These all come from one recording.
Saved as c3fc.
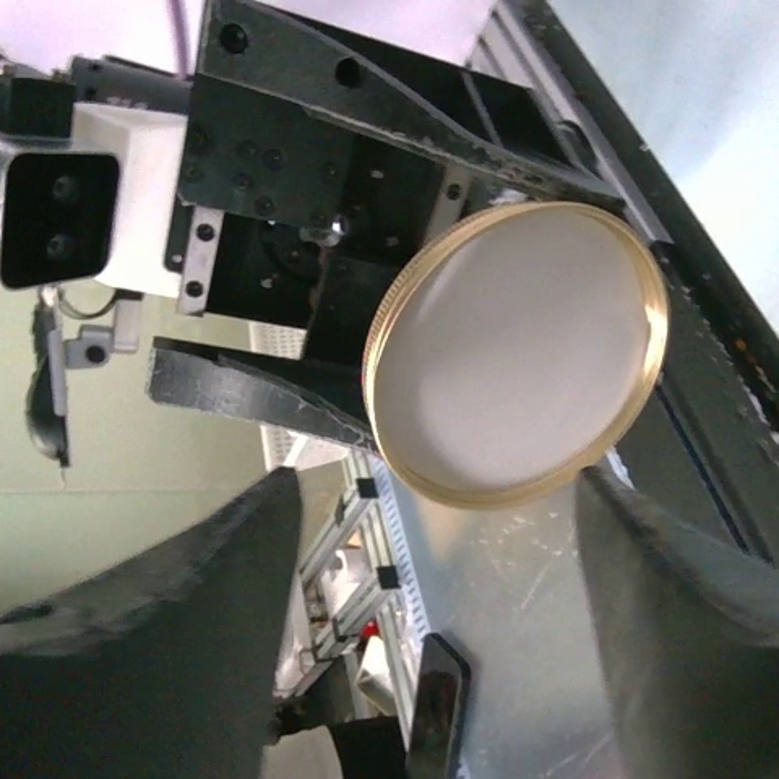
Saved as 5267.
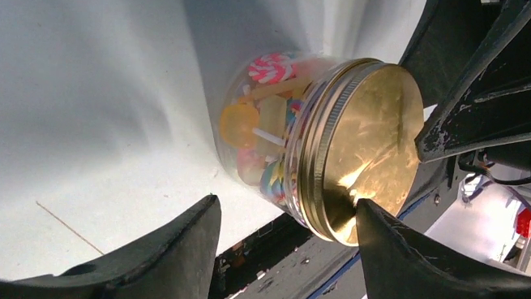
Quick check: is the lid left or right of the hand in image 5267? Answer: right
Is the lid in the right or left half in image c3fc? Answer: right
